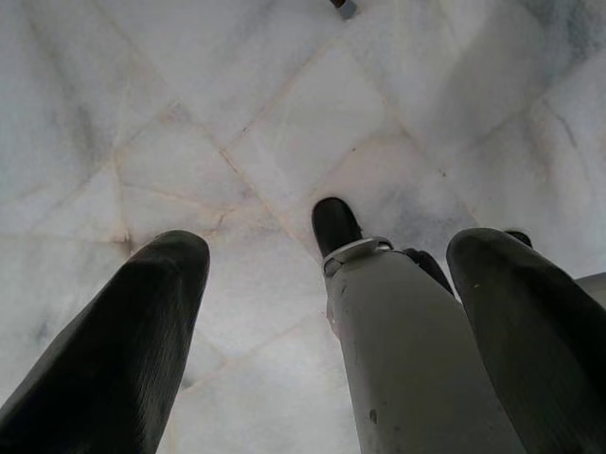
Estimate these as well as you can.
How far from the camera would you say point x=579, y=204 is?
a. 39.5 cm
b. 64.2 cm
b
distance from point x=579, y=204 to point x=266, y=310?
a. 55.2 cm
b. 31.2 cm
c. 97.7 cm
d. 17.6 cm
a
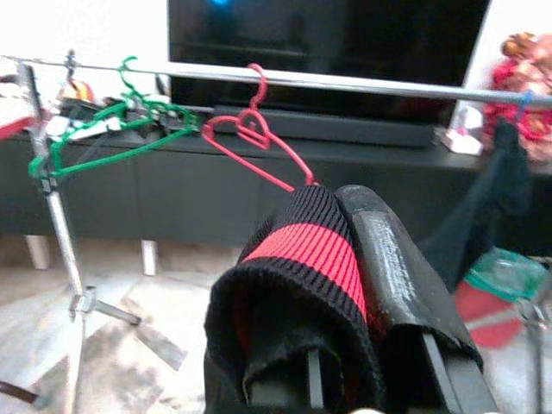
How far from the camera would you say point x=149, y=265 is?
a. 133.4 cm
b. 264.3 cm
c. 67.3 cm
a
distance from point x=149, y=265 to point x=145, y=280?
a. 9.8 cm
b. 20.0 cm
a
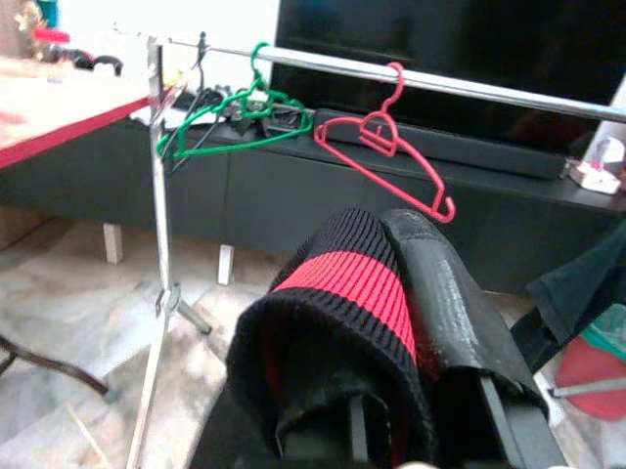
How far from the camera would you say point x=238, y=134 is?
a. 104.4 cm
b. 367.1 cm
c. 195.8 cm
a
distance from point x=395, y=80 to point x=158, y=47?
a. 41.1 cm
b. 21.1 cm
a
